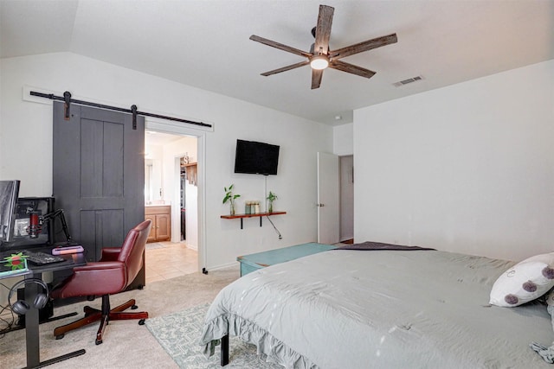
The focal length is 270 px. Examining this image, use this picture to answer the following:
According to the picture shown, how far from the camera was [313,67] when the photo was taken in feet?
8.08

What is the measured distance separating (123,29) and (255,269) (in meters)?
2.61

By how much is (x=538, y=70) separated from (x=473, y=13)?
177 centimetres

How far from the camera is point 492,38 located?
8.65 ft

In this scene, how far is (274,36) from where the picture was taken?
8.57 feet

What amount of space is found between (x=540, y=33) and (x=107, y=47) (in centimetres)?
433

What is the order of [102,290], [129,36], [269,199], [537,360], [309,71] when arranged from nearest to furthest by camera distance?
[537,360] → [102,290] → [129,36] → [309,71] → [269,199]

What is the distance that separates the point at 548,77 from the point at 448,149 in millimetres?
1271

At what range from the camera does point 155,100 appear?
3574 millimetres

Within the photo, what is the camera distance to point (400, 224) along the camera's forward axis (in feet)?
14.4

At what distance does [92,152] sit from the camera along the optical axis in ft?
9.98

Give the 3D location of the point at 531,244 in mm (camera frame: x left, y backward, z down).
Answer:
(-3094, -3260, 727)

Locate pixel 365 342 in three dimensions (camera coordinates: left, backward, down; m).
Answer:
(-0.38, -1.15, 0.68)

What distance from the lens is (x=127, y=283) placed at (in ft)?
7.49

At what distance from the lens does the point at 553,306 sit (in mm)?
1228

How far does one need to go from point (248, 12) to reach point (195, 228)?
428 cm

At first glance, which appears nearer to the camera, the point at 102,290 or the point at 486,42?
the point at 102,290

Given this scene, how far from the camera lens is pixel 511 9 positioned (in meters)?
2.21

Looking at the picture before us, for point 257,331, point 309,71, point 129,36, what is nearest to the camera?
point 257,331

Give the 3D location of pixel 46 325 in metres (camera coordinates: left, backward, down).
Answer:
(2.10, -2.43, 1.28)

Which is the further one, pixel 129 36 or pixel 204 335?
pixel 129 36

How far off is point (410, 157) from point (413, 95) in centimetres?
98

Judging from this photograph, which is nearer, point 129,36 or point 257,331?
point 257,331
